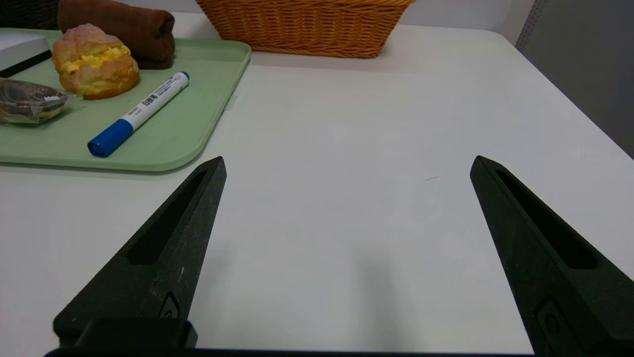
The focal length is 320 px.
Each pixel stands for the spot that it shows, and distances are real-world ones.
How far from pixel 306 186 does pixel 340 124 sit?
9.5 cm

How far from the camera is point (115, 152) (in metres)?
0.27

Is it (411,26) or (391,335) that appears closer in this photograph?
(391,335)

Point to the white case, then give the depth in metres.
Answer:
(19, 49), 0.371 metres

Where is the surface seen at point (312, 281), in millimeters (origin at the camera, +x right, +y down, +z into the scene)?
(-4, 61, 195)

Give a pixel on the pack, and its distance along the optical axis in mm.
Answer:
[26, 102], 278 mm

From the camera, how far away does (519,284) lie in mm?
87

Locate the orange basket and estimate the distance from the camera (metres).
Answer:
[306,27], 0.413 metres

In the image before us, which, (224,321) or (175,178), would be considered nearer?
(224,321)

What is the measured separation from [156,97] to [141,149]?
68 millimetres

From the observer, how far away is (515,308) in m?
0.19

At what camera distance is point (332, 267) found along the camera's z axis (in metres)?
0.20

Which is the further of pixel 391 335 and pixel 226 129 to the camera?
pixel 226 129

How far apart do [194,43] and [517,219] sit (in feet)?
1.52

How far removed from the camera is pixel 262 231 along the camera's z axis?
0.22 meters

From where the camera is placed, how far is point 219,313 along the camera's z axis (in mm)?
179

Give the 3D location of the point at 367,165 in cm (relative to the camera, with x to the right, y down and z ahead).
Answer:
(4.1, -1.3, 27.6)

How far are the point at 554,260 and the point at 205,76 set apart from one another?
38.8cm

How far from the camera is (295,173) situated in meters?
0.27

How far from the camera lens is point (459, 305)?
188 millimetres
